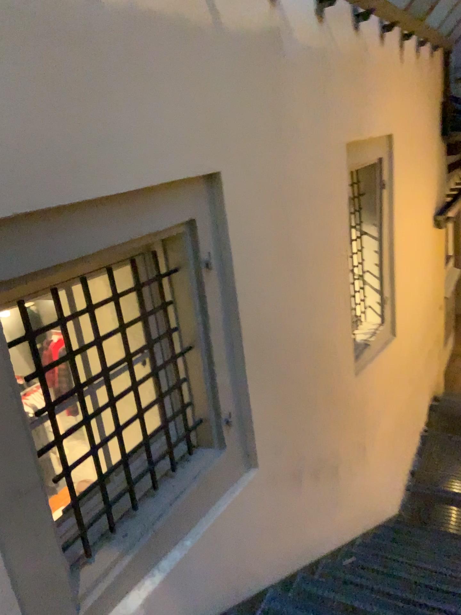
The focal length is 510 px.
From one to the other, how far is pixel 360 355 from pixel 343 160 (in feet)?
5.06

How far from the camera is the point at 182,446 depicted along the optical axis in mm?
2131

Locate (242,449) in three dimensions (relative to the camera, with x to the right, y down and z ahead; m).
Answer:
(0.06, 0.68, 2.32)

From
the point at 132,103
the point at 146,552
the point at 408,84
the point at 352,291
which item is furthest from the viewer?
the point at 408,84

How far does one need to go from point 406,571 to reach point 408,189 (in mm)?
3135

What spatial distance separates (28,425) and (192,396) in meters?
0.87

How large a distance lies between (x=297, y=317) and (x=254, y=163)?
88cm

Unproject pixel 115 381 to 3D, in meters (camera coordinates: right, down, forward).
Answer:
(-0.46, 0.33, 2.06)

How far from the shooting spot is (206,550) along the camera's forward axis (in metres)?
2.00

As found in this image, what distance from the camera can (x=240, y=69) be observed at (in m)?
2.08

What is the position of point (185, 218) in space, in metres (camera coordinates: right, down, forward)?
(-0.16, -0.30, 1.86)

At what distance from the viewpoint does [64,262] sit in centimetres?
141

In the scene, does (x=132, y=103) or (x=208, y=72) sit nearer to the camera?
(x=132, y=103)

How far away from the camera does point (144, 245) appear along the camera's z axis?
73.2 inches

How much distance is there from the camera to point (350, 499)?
370 cm

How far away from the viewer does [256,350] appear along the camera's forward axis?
92.2 inches

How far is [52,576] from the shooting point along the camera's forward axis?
4.53ft

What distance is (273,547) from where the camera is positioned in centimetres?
256

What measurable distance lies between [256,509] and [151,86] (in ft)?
6.13

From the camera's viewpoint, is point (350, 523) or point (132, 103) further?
point (350, 523)

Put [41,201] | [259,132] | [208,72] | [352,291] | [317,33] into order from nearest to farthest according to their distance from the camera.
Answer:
[41,201], [208,72], [259,132], [317,33], [352,291]

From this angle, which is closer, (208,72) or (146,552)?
(146,552)

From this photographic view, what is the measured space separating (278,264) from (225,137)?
27.7 inches
